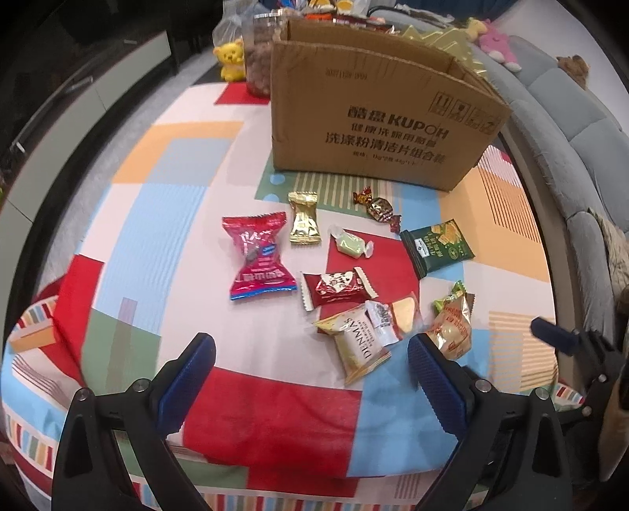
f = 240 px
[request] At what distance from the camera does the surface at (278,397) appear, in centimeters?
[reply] 18.1 cm.
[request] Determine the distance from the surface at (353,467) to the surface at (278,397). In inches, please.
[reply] 3.9 in.
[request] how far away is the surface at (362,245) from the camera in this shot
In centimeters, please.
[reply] 22.6 cm.
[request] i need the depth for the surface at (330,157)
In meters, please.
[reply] 0.232 m.
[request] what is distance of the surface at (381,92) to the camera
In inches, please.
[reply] 6.0 in.
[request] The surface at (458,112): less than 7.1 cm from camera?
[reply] No.
